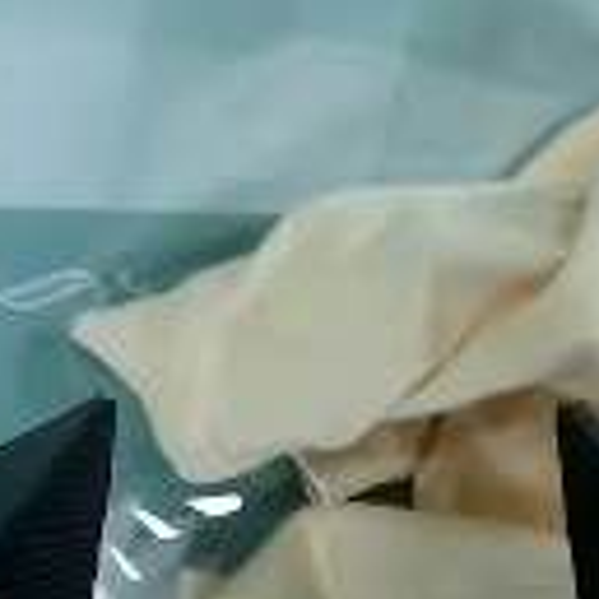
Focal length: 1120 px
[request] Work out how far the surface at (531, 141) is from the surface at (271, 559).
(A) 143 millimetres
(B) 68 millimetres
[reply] A
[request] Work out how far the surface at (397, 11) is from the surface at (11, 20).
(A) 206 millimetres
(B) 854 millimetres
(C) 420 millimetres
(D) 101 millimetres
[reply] D
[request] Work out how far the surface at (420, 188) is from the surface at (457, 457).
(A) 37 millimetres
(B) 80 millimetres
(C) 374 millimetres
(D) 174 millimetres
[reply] B
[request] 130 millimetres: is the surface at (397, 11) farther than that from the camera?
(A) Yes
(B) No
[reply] A
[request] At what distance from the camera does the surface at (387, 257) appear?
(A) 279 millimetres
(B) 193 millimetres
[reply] A
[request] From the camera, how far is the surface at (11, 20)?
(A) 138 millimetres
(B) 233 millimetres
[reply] B
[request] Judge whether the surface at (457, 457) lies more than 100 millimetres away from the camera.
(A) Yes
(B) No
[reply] A
